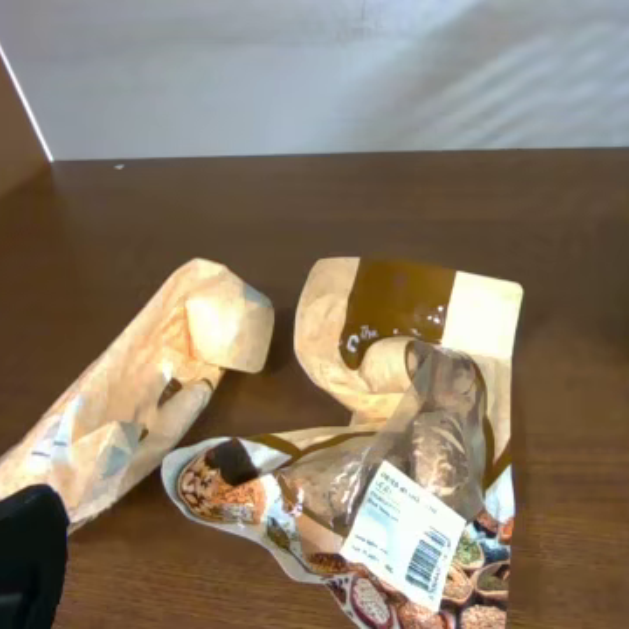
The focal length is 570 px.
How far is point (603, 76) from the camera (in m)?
0.54
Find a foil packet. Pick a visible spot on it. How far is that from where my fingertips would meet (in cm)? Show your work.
Where the fingertips would meet: at (382, 516), depth ≈ 9.5 cm
Foil packet: at (131, 428), depth ≈ 25.4 cm
Forward = object depth − fingertip depth = 25.4 − 9.5 = 15.9 cm
Right of the fingertips ≈ -11.4 cm
Down from the fingertips ≈ 1.7 cm
Straight-line distance = √(forward² + right² + down²) = √(15.9² + (-11.4)² + 1.7²) = 19.6 cm
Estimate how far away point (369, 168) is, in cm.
58.6
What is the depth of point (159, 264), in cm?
47.3
